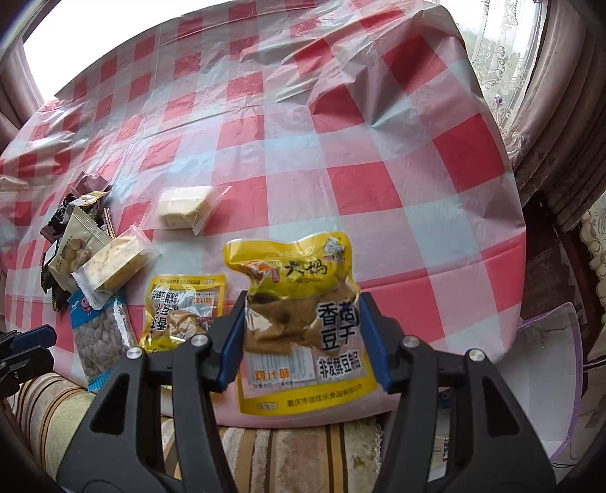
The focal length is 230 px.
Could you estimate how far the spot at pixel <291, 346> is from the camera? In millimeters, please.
95
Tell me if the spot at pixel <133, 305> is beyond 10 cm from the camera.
yes
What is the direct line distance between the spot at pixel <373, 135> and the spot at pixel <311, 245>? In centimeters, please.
16.2
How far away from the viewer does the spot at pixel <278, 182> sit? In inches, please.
8.0
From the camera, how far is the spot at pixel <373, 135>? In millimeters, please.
220
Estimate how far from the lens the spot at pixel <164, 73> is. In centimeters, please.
29.8
